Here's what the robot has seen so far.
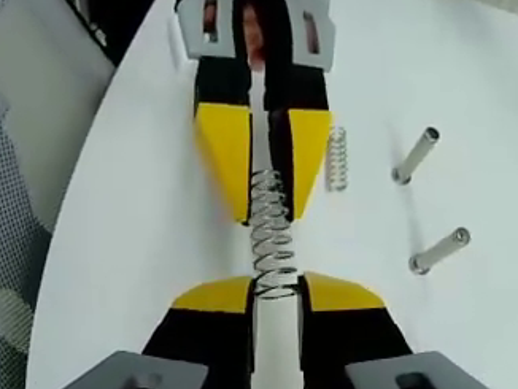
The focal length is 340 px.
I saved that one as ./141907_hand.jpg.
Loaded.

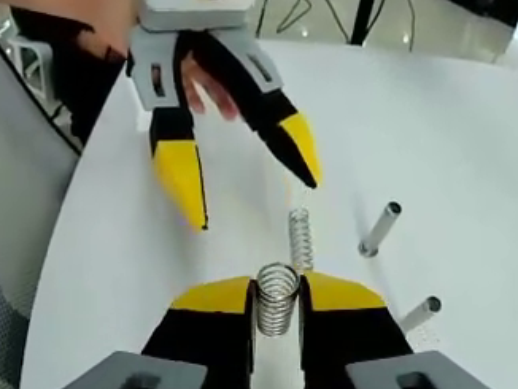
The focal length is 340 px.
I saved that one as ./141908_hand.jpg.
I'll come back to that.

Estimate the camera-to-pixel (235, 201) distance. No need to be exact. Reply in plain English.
Pixel (235, 201) lies at roughly 29 cm from the camera.
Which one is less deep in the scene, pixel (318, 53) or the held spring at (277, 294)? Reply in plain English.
Of pixel (318, 53) and the held spring at (277, 294), nearest the camera position is the held spring at (277, 294).
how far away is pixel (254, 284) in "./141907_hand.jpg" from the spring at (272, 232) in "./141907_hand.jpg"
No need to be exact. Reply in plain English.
A string stretched from the spring at (272, 232) in "./141907_hand.jpg" to pixel (254, 284) in "./141907_hand.jpg" would measure 2 cm.
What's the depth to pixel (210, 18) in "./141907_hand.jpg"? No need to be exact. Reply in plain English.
The range from the camera to pixel (210, 18) in "./141907_hand.jpg" is 14 cm.
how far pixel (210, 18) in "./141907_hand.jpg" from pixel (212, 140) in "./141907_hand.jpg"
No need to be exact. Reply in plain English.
Pixel (210, 18) in "./141907_hand.jpg" and pixel (212, 140) in "./141907_hand.jpg" are 6 cm apart.
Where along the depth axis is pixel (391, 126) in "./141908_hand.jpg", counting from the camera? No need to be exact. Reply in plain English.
The distance between the lens and pixel (391, 126) in "./141908_hand.jpg" is 38 cm.
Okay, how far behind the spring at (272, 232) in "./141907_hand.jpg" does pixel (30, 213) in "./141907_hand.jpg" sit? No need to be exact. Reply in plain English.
Measured from the camera, pixel (30, 213) in "./141907_hand.jpg" sits behind the spring at (272, 232) in "./141907_hand.jpg" by 9 cm.
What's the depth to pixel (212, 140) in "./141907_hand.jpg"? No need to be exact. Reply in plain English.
The depth of pixel (212, 140) in "./141907_hand.jpg" is 13 cm.
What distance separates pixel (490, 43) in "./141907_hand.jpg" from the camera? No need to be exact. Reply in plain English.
Relative to the camera, pixel (490, 43) in "./141907_hand.jpg" sits at a depth of 38 cm.
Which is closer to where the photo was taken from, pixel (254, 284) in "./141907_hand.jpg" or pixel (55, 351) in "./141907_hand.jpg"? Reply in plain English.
Of pixel (254, 284) in "./141907_hand.jpg" and pixel (55, 351) in "./141907_hand.jpg", the camera is closer to pixel (254, 284) in "./141907_hand.jpg".
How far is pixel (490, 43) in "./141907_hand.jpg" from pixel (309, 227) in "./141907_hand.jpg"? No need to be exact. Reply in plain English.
From pixel (490, 43) in "./141907_hand.jpg" to pixel (309, 227) in "./141907_hand.jpg" it is 42 cm.
